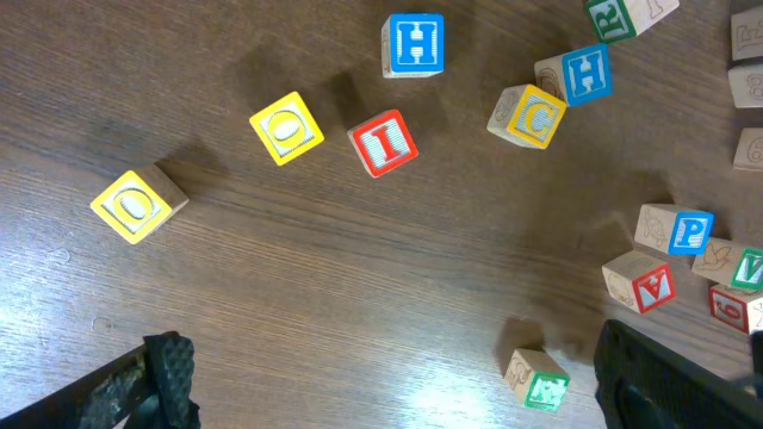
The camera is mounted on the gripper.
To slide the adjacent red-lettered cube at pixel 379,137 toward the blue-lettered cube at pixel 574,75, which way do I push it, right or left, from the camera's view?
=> right
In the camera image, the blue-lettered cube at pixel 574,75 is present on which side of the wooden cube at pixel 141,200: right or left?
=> right
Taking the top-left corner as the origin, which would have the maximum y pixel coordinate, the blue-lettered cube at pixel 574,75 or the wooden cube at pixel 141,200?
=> the wooden cube
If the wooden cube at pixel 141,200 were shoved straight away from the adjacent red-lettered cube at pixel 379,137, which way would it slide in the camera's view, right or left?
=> left
